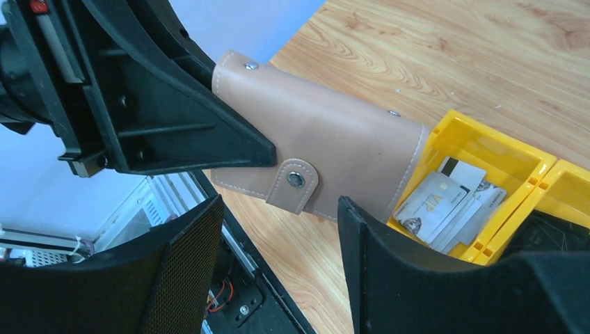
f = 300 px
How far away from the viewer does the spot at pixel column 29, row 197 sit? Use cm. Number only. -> 55.7
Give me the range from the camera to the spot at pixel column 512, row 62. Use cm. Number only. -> 43.5
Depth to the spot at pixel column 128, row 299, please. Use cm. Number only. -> 6.2
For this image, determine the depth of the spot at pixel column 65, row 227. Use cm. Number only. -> 63.9
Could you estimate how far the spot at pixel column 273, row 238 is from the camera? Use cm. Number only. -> 49.6
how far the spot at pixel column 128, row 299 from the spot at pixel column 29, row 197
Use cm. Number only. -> 67.6
